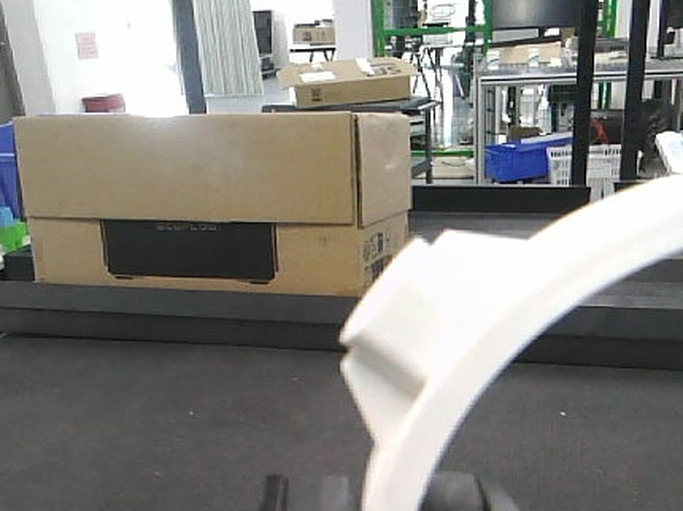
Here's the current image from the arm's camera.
Q1. What is the distance between the camera and the white curved strip near (463, 300) (mm)?
A1. 87

Q2. What is the distance between the camera and the cardboard box near (232, 202) (mm)?
A2. 979

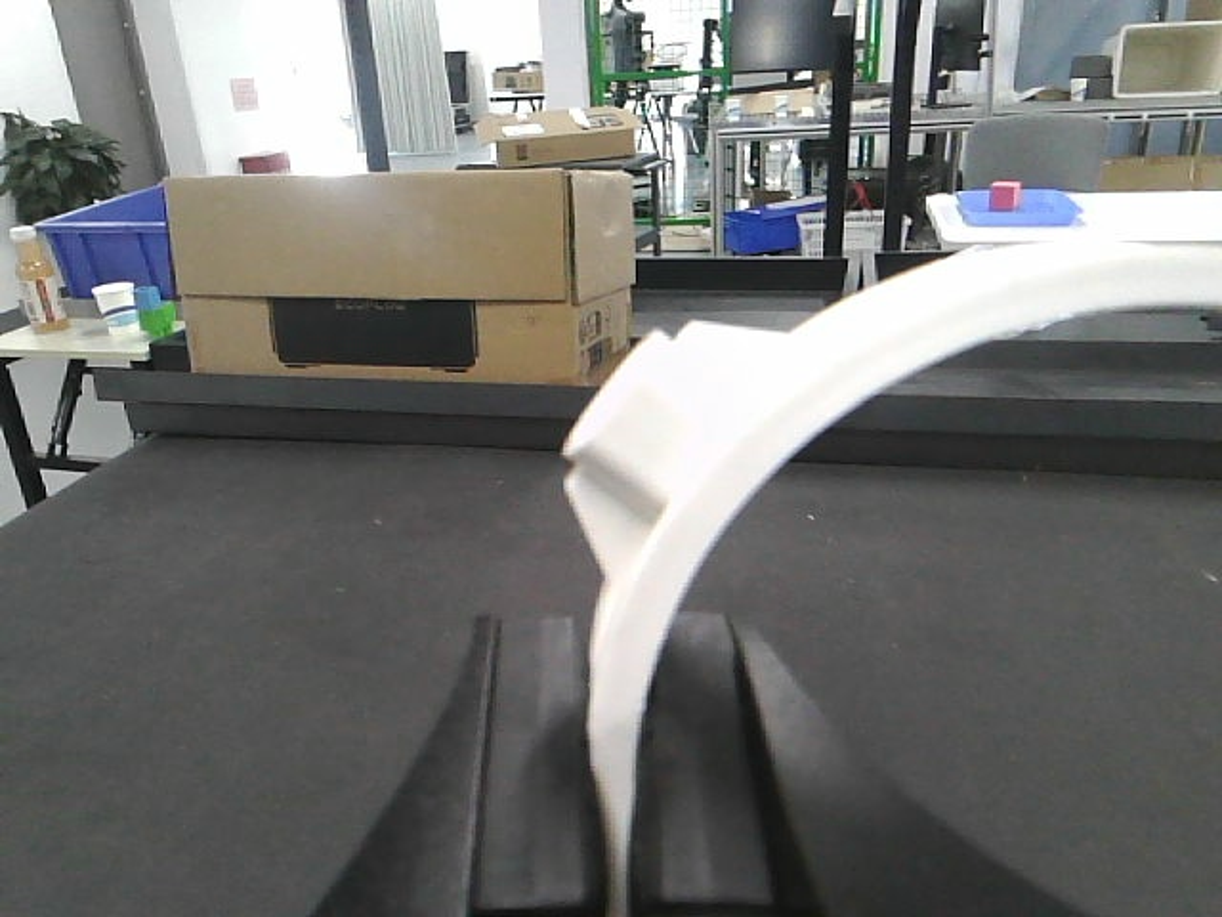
Q3. What is the distance between the camera and the white curved strip near (707, 409) (mm)?
A3. 88

Q4. What is the distance between the camera and the cardboard box near (413, 276) (mm)?
A4. 1005

